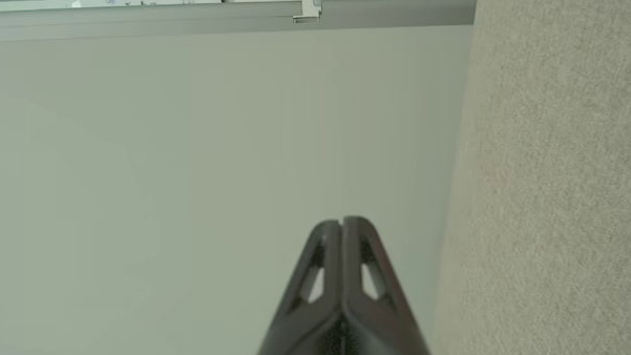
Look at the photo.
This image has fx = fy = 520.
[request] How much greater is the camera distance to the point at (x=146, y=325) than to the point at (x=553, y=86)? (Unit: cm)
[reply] The point at (x=146, y=325) sits 67.4 centimetres further back.
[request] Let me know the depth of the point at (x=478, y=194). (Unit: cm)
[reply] It's about 36.5 centimetres away.
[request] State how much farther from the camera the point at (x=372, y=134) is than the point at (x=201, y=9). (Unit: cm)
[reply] Estimated 10.5 centimetres.
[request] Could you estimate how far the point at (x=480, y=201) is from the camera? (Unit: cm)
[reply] Roughly 36.0 centimetres from the viewpoint.
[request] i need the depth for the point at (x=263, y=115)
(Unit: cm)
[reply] About 75.4 centimetres.
